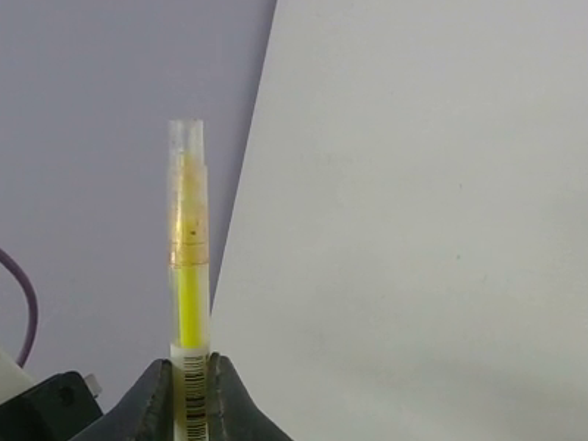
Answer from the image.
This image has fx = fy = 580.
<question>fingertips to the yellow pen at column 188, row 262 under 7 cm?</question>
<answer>yep</answer>
